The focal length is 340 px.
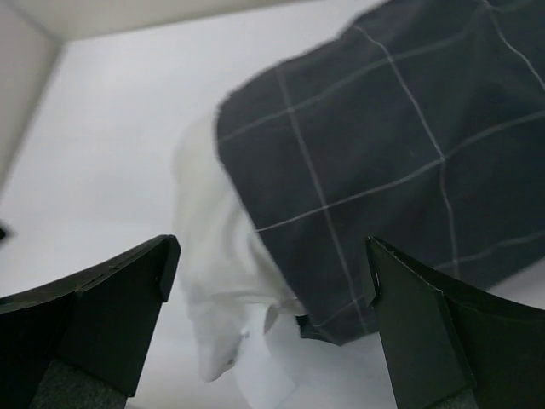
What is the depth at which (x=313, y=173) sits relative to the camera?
0.251 meters

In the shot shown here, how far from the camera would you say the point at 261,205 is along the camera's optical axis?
253 mm

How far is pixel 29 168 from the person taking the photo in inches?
27.65

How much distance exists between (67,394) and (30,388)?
0.013m

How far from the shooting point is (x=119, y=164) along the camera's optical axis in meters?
0.618

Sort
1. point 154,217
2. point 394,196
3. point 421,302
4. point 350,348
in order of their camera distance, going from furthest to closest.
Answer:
1. point 154,217
2. point 350,348
3. point 394,196
4. point 421,302

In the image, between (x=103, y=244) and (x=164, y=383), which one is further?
(x=103, y=244)

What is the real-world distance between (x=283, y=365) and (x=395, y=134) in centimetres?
30.8

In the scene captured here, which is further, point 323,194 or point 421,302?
point 323,194

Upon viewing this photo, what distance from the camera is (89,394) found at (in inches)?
3.48

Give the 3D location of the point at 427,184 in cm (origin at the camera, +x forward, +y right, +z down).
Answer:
(23.6, 10.4, -1.2)

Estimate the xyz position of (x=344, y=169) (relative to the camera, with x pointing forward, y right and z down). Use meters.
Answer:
(0.245, 0.047, -0.023)

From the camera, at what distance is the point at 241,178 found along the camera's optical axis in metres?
0.265

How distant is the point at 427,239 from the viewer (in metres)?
0.252

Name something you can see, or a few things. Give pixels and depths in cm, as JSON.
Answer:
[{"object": "white label", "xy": [268, 375], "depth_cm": 40.7}]

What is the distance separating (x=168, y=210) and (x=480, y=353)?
0.531 metres

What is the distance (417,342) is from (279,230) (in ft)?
0.521

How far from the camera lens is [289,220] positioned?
0.808 ft
